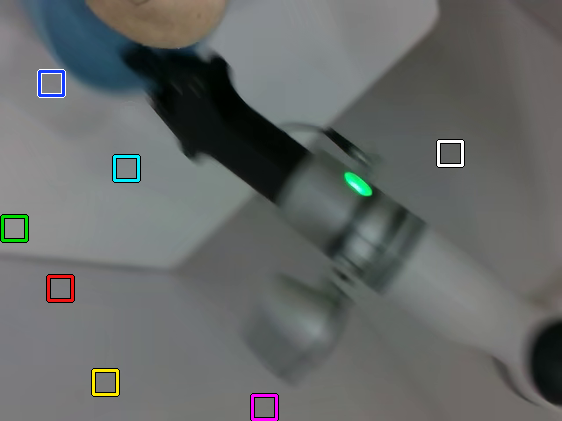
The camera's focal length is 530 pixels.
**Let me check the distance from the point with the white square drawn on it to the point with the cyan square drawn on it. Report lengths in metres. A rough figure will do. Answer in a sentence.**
The straight-line distance between the point with the white square drawn on it and the point with the cyan square drawn on it is 0.92 meters.

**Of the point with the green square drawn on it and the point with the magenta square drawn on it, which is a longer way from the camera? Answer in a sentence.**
Seen from the camera, of the point with the green square drawn on it and the point with the magenta square drawn on it the further one is the point with the magenta square drawn on it.

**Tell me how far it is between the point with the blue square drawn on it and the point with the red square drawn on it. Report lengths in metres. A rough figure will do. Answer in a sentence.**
As the crow flies, the point with the blue square drawn on it to the point with the red square drawn on it is 0.27 meters.

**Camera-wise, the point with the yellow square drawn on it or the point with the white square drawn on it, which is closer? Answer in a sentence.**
Between the point with the yellow square drawn on it and the point with the white square drawn on it, the one closer to the camera is the point with the yellow square drawn on it.

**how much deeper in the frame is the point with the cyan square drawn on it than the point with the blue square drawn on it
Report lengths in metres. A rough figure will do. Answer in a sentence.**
The range offset of the point with the cyan square drawn on it beyond the point with the blue square drawn on it is 0.15 meters.

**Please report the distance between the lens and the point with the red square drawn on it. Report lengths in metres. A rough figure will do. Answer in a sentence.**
The estimated depth of the point with the red square drawn on it from the camera is 0.64 meters.

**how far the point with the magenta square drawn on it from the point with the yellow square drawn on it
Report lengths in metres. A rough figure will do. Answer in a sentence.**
A string stretched from the point with the magenta square drawn on it to the point with the yellow square drawn on it would measure 0.27 meters.

